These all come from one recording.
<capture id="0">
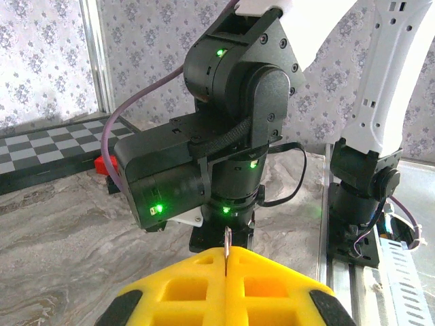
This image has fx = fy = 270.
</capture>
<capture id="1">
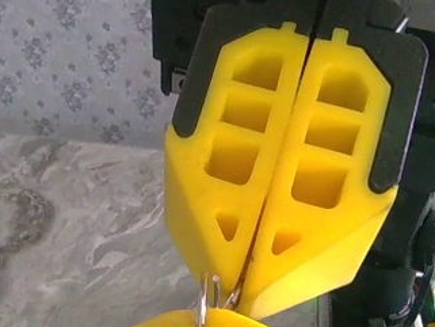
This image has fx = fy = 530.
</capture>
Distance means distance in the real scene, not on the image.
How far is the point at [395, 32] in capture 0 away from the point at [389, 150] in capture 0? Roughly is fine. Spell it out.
Fourteen centimetres
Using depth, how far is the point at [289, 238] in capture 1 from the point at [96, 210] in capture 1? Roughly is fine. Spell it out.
Fifty-one centimetres
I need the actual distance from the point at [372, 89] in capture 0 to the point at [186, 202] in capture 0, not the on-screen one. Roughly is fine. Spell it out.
Twenty-seven centimetres
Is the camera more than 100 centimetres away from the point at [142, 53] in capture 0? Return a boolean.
False
